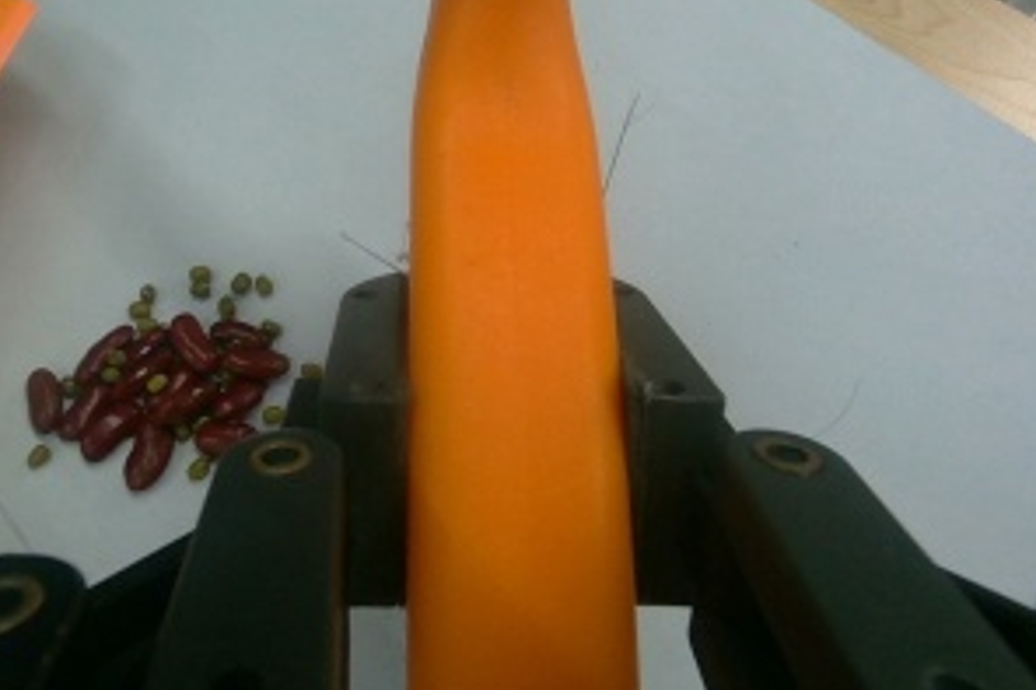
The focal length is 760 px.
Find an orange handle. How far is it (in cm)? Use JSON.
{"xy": [519, 513], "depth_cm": 7.5}
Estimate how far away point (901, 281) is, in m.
0.21
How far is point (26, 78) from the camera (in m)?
0.22
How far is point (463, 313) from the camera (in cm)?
8.5
